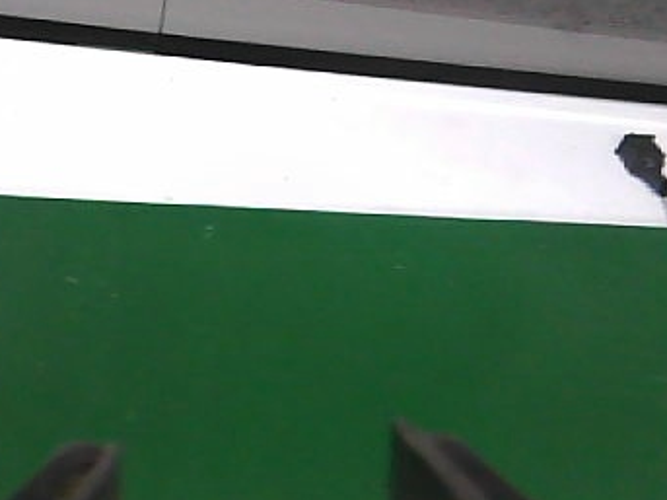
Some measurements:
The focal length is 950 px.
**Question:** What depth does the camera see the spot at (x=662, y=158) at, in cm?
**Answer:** 58.6 cm

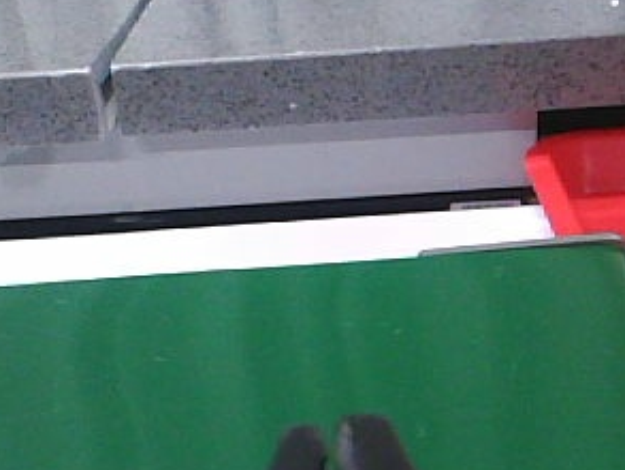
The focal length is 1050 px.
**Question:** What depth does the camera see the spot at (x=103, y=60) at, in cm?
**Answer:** 53.8 cm

